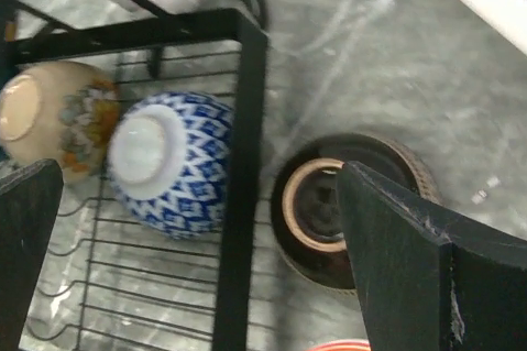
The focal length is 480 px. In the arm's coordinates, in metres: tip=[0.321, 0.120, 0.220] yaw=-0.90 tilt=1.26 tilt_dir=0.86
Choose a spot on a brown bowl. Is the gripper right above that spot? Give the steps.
Brown bowl: at (303, 203)
Where the gripper would land: (373, 225)
Gap right in the picture ≈ -0.025 m
Gap up in the picture ≈ 0.010 m
Picture right, in the arm's axes = (cos(yaw), sin(yaw)) = (cos(-0.90), sin(-0.90)) = (0.622, -0.783)
Picture up, in the arm's axes = (-sin(yaw), cos(yaw)) = (0.783, 0.622)
Move = gap right * picture right + gap up * picture up = -0.025 * (0.622, -0.783) + 0.010 * (0.783, 0.622) = (-0.008, 0.026) m
Target = tip + move = (0.321, 0.120) + (-0.008, 0.026) = (0.313, 0.146) m
Length of the move = sqrt((-0.008)^2 + 0.026^2) = 0.027 m
Lined up (within 0.02 m)? 0.027 >= 0.02, so no
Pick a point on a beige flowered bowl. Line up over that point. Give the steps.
Beige flowered bowl: at (57, 109)
Where the gripper would land: (373, 225)
Gap right in the picture ≈ -0.223 m
Gap up in the picture ≈ 0.098 m
Picture right, in the arm's axes = (cos(yaw), sin(yaw)) = (cos(-0.90), sin(-0.90)) = (0.622, -0.783)
Picture up, in the arm's axes = (-sin(yaw), cos(yaw)) = (0.783, 0.622)
Move = gap right * picture right + gap up * picture up = -0.223 * (0.622, -0.783) + 0.098 * (0.783, 0.622) = (-0.062, 0.236) m
Target = tip + move = (0.321, 0.120) + (-0.062, 0.236) = (0.259, 0.356) m
Length of the move = sqrt((-0.062)^2 + 0.236^2) = 0.244 m
Lined up before moving (within 0.02 m)? 0.244 >= 0.02, so no
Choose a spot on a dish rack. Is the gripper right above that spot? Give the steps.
Dish rack: at (154, 41)
Where the gripper would land: (373, 225)
Gap right in the picture ≈ -0.153 m
Gap up in the picture ≈ 0.157 m
Picture right, in the arm's axes = (cos(yaw), sin(yaw)) = (cos(-0.90), sin(-0.90)) = (0.622, -0.783)
Picture up, in the arm's axes = (-sin(yaw), cos(yaw)) = (0.783, 0.622)
Move = gap right * picture right + gap up * picture up = -0.153 * (0.622, -0.783) + 0.157 * (0.783, 0.622) = (0.028, 0.217) m
Target = tip + move = (0.321, 0.120) + (0.028, 0.217) = (0.349, 0.337) m
Length of the move = sqrt(0.028^2 + 0.217^2) = 0.219 m
Lined up (within 0.02 m)? 0.219 >= 0.02, so no
